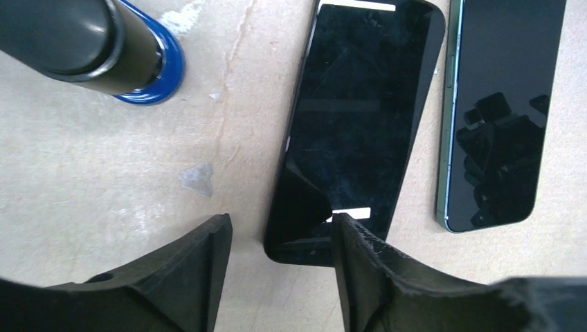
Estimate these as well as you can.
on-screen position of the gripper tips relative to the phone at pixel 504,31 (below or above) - below
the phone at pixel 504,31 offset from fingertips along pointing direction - 8.1 centimetres
